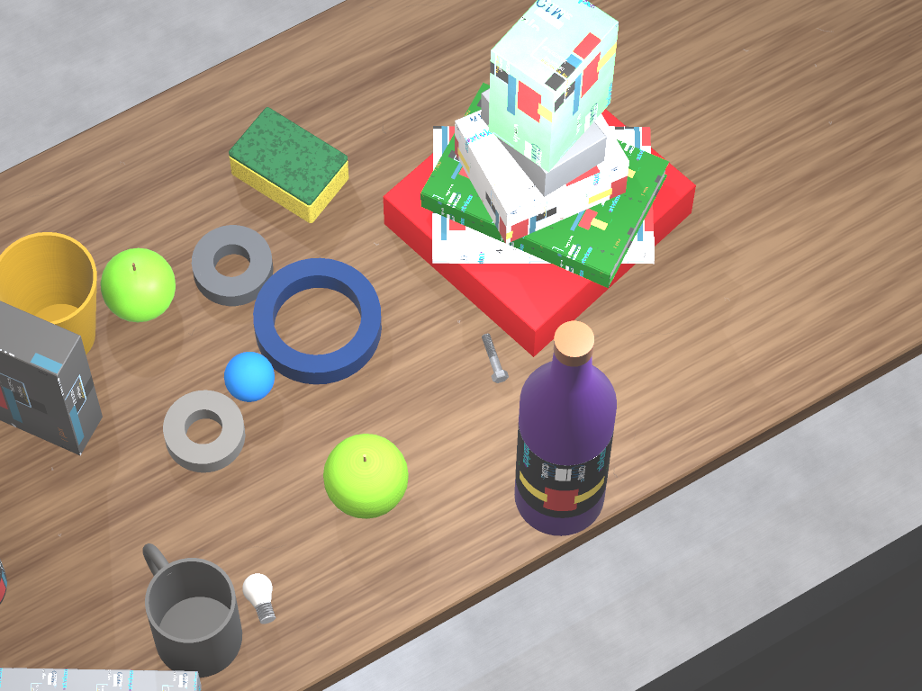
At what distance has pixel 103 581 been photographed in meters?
2.331

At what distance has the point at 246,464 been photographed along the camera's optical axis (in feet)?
7.800

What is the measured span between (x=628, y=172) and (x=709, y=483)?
81.4 centimetres

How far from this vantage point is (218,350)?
7.950ft

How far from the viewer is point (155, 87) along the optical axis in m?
3.363

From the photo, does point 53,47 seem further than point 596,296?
Yes

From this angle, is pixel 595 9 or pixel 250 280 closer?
pixel 595 9

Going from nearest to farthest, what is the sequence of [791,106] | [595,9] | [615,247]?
[595,9] → [615,247] → [791,106]

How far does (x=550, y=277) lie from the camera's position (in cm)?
239.7

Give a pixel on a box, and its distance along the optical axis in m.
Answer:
(551,77), 2.181 m

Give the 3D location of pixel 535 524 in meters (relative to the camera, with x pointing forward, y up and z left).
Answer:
(2.344, -0.149, -0.062)

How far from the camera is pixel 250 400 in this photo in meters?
2.382

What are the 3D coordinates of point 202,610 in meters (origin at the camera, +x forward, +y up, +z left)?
(2.317, -0.218, 0.213)

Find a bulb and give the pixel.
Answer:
(259, 596)

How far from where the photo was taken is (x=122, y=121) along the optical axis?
252.0 centimetres

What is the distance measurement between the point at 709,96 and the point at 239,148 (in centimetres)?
42.6

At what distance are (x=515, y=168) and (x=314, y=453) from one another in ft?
0.967

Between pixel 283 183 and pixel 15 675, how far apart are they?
492 millimetres

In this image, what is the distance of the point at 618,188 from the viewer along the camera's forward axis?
2379 mm
